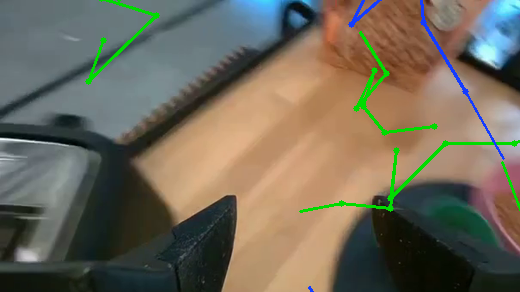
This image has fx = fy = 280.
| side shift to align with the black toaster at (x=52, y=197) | left by 14.5 cm |
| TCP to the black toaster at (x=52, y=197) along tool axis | 4.9 cm |
